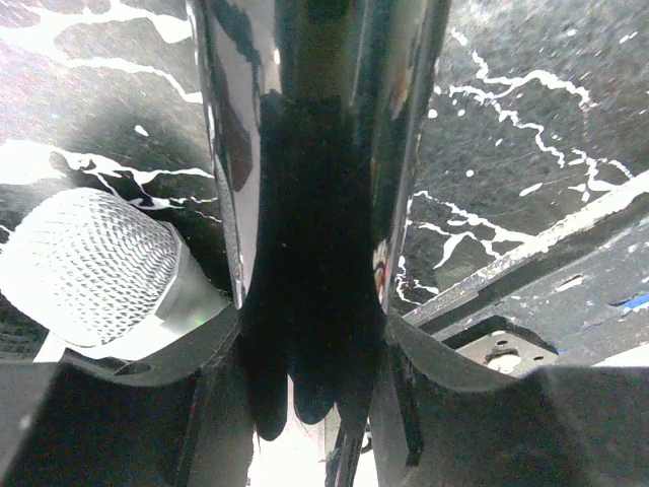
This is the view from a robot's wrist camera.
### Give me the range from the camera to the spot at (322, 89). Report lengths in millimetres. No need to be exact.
60 millimetres

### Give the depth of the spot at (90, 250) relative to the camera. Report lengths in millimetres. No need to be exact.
111 millimetres

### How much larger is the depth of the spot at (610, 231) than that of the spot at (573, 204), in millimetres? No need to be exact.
24 millimetres

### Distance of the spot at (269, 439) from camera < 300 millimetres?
yes

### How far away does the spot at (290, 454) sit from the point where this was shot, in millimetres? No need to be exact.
122 millimetres

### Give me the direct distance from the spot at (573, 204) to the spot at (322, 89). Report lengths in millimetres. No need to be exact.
134 millimetres

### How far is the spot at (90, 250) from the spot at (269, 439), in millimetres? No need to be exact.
77 millimetres

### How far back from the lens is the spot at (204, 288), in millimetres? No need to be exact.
144 millimetres

